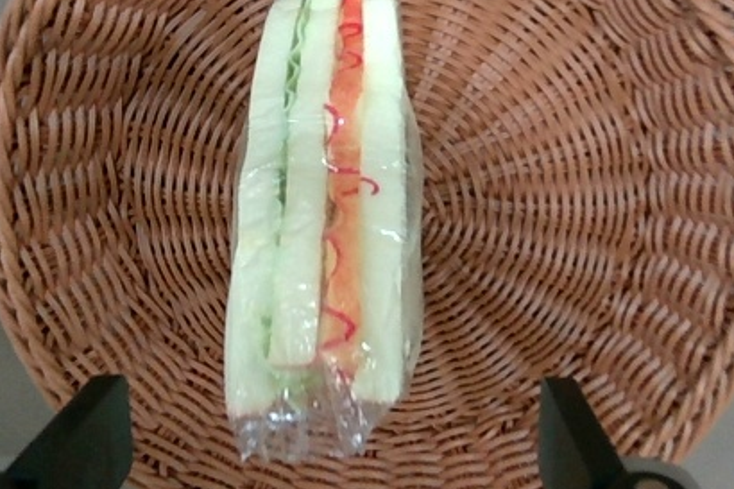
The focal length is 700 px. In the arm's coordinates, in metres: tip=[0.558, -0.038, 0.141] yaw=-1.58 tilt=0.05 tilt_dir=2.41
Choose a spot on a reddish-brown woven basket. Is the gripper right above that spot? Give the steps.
Reddish-brown woven basket: at (595, 76)
Spot straight below the gripper: (346, 354)
Offset right in the image ≈ 0.089 m
Offset up in the image ≈ 0.063 m
Image right, in the arm's axes = (cos(yaw), sin(yaw)) = (cos(-1.58), sin(-1.58)) = (-0.009, -1.000)
Image up, in the arm's axes = (-sin(yaw), cos(yaw)) = (1.000, -0.009)
Move = offset right × image right + offset up × image up = 0.089 × (-0.009, -1.000) + 0.063 × (1.000, -0.009) = (0.062, -0.090) m
Target = tip + move = (0.558, -0.038) + (0.062, -0.090) = (0.620, -0.128) m
Length of the move = √(0.062² + (-0.090)²) = 0.109 m
Lined up (within 0.02 m)? 0.109 ≥ 0.02, so no
